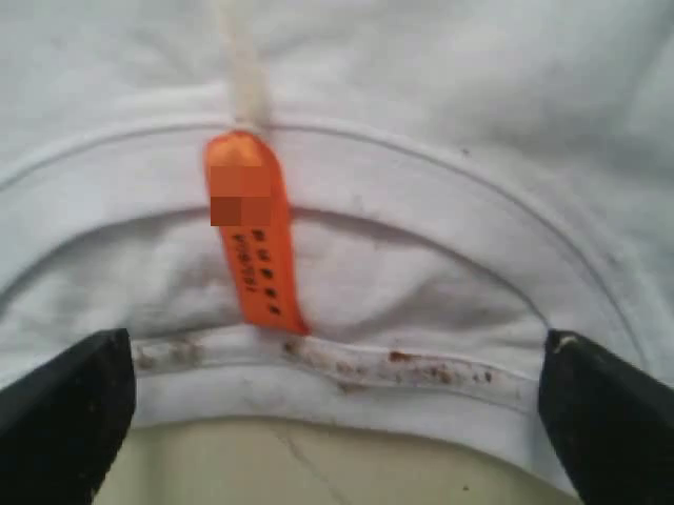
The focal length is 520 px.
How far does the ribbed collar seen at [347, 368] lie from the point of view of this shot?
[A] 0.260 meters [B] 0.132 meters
[B] 0.132 meters
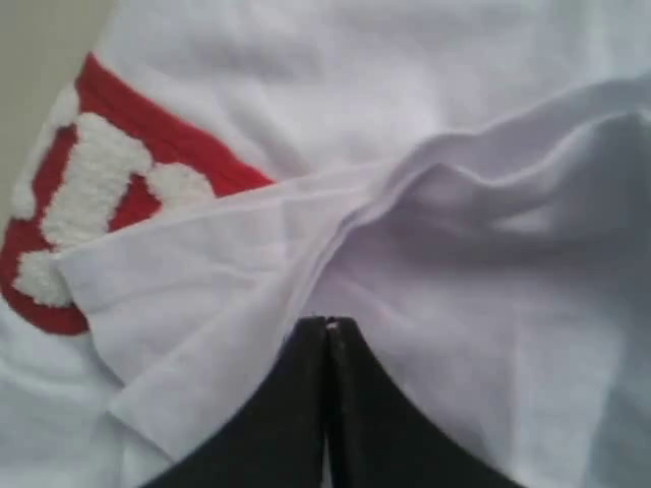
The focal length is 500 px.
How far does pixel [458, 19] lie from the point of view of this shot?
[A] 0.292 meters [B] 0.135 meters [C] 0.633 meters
[B] 0.135 meters
